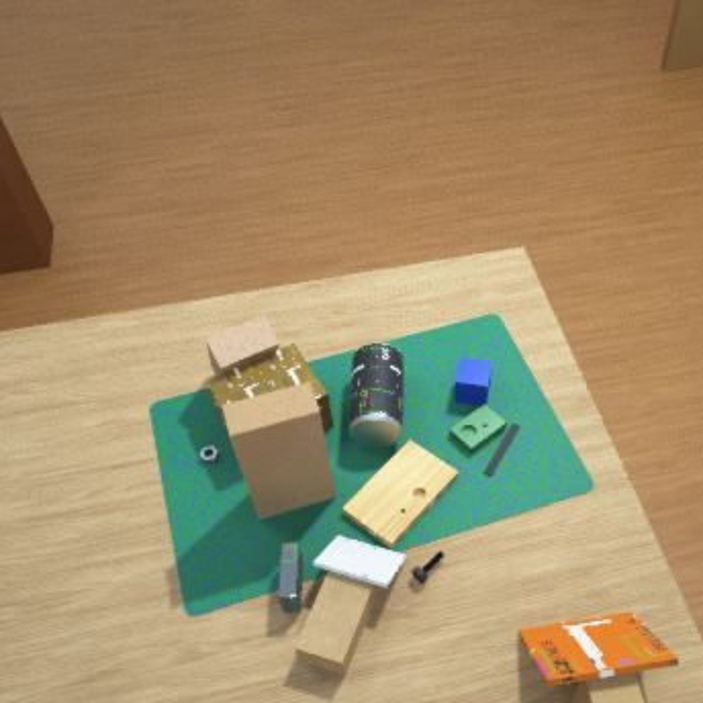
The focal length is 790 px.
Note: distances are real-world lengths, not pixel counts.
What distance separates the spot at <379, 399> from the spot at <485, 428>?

Approximately 13.9 cm.

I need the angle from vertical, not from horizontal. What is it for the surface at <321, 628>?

Approximately 90 degrees.

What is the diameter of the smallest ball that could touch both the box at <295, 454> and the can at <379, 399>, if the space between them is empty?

Approximately 4.1 cm.

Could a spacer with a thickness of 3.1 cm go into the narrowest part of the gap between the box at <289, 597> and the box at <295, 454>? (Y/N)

Y.

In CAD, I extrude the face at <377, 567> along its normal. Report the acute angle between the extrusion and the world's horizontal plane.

Approximately 55 degrees.

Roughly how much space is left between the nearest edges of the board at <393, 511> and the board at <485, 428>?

Approximately 3.5 cm.

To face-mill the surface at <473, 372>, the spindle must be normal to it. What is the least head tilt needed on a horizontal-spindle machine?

Approximately 89 degrees.

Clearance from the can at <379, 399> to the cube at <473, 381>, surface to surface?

Approximately 6.5 cm.

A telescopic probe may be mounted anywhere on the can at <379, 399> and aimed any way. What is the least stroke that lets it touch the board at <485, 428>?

Approximately 5.9 cm.

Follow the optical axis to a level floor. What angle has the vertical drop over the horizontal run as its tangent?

Approximately 47 degrees.

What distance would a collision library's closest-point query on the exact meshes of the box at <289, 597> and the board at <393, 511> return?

Approximately 7.2 cm.

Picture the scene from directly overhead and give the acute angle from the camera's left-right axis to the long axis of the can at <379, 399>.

Approximately 87 degrees.

